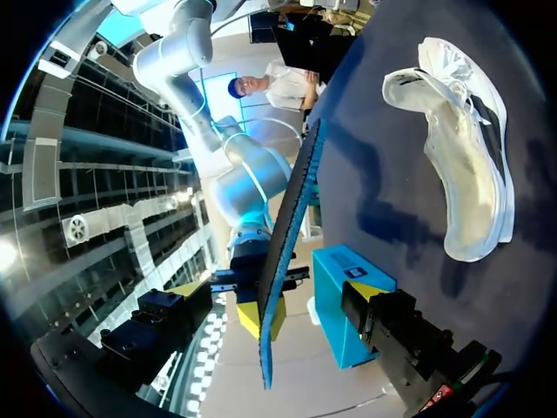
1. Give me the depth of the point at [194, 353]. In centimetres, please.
About 382.5 cm
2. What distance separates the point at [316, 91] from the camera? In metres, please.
About 1.125 m
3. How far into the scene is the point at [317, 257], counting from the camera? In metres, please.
About 0.633 m
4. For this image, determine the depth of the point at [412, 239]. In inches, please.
About 12.1 in
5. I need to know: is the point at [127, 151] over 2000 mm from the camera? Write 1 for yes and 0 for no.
1
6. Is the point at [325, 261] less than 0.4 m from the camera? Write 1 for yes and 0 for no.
0
